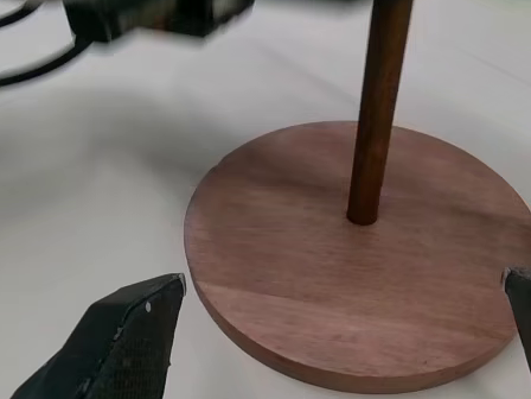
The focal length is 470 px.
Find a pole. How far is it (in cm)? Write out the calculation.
Pixel: (383, 77)
Edge pixels: (361, 97), (395, 103)
Apparent span = √((395 - 361)² + (103 - 97)²) = 35 px
True span ≈ 1.1 cm
Depth = focal length × true span / apparent span = 470 × 1.1 / 35 = 14.8 cm
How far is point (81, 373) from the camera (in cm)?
6.1
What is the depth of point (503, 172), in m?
0.231
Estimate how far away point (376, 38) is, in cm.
13.9
